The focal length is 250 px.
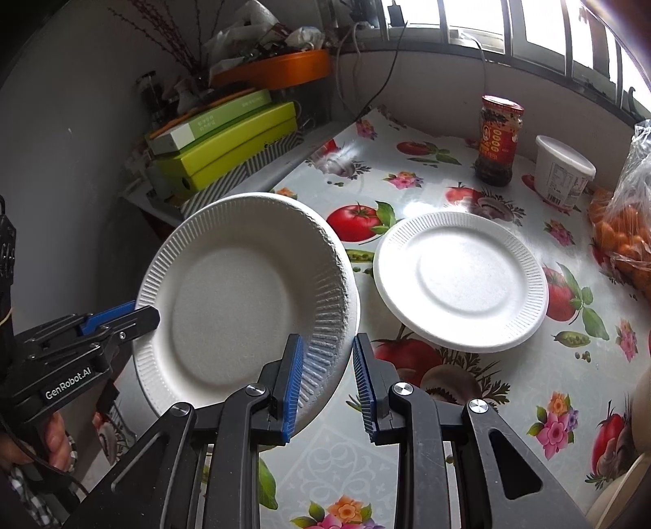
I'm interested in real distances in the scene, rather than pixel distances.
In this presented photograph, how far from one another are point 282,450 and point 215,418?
11.0 cm

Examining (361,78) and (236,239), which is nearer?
(236,239)

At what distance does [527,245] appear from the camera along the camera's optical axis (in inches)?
8.72

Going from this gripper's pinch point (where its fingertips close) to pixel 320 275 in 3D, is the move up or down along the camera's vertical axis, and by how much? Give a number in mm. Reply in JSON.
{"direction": "up", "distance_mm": 37}

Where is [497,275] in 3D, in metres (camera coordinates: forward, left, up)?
(0.200, -0.167, 0.001)

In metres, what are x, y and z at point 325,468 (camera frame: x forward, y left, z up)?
(0.131, 0.000, -0.128)

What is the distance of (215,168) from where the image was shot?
0.370 meters

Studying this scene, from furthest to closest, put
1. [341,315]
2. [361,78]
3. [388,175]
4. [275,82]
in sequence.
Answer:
[361,78], [275,82], [388,175], [341,315]

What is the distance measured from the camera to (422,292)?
20.4cm

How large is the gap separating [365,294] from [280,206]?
4.35 inches

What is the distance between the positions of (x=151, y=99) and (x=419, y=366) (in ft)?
3.536

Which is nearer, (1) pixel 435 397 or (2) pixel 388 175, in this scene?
(1) pixel 435 397

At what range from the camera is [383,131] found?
44.0 centimetres

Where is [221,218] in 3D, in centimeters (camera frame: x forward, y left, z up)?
(17.7, 7.9, 4.5)

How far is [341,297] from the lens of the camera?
130mm

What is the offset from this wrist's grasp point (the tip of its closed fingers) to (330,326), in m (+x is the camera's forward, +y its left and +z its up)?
(-0.003, -0.002, 0.011)

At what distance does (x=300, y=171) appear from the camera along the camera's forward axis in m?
0.339

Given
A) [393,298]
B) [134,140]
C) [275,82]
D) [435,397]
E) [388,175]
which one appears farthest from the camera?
[134,140]

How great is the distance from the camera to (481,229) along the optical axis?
0.772 feet

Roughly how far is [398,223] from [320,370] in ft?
0.626

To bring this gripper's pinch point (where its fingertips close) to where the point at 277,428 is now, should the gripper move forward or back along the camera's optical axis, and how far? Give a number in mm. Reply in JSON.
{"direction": "back", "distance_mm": 64}

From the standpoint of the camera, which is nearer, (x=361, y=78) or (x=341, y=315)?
(x=341, y=315)

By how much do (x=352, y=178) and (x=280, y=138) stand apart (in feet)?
0.718

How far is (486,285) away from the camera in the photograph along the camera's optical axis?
0.196 meters

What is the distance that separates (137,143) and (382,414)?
1.018 meters

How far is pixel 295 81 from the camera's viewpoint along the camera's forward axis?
40.6 centimetres

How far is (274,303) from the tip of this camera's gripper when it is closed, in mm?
43
